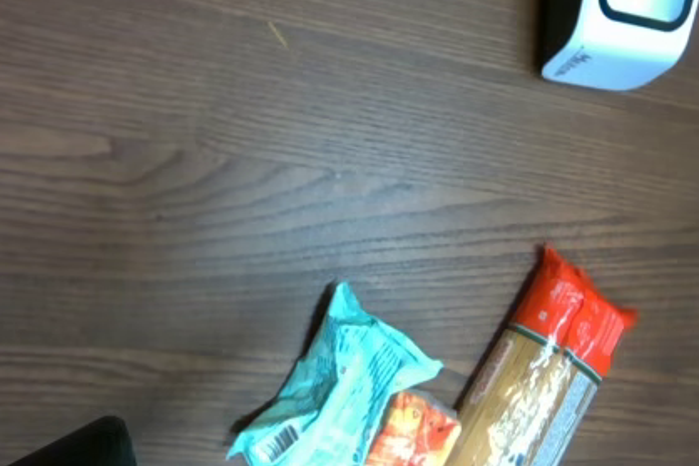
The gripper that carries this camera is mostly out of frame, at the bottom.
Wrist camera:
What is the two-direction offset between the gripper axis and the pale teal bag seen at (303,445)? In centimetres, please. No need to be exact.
6 left, 17 down

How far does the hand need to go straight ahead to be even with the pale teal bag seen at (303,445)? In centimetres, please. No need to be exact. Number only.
17

